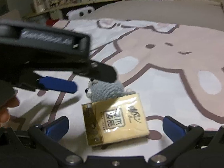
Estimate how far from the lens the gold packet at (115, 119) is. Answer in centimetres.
16.5 centimeters

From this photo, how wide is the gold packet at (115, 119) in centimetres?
7.2 centimeters

